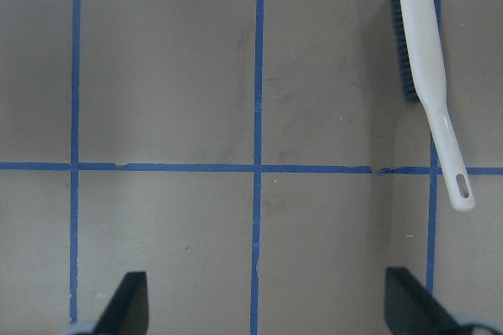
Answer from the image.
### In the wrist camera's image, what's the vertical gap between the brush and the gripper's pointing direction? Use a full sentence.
From the hand camera's perspective, the brush is offset from the gripper centerline by 6.6 inches up.

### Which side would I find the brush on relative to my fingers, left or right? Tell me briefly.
The brush is positioned to the gripper's right.

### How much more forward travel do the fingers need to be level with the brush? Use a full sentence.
In the gripper's forward direction, the gap from the tips to the brush measures 12.8 inches.

